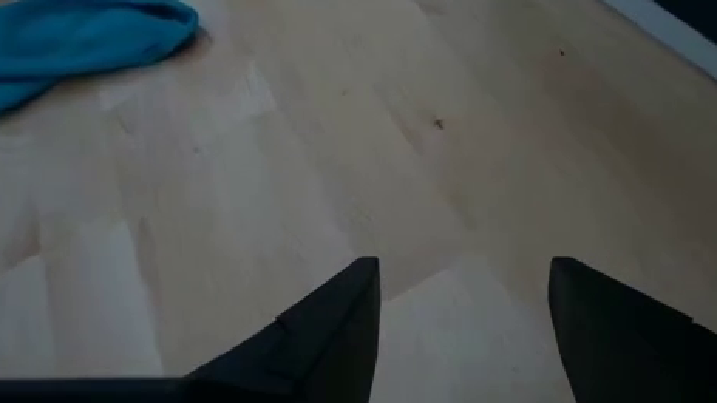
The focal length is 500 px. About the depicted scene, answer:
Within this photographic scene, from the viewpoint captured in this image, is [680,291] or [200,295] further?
[200,295]

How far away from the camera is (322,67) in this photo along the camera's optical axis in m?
0.27

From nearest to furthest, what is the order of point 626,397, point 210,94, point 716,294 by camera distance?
point 626,397 → point 716,294 → point 210,94

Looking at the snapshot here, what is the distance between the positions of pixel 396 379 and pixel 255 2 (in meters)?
0.24

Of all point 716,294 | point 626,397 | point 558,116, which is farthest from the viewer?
point 558,116

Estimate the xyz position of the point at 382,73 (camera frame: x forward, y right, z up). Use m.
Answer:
(0.257, 0.013, 0.066)

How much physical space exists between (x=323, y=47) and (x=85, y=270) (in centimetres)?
16.2

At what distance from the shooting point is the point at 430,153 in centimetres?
22.4

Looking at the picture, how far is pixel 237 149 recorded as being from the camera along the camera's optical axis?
25.8cm

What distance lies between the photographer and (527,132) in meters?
0.21

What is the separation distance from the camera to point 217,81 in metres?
0.29

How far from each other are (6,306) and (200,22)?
7.29 inches

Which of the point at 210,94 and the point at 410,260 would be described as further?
the point at 210,94

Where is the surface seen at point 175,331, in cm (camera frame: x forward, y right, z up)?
(21.7, -7.5, -5.3)

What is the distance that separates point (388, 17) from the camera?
27.6 cm

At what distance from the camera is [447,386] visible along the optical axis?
174 mm

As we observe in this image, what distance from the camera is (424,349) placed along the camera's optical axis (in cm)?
18.2

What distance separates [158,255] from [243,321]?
58mm

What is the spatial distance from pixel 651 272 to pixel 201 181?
20.3 centimetres

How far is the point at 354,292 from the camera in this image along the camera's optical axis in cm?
8.6

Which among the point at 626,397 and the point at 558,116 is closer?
the point at 626,397

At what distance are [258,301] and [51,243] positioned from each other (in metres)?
0.12

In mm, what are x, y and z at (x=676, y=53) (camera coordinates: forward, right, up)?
(213, 145, 68)
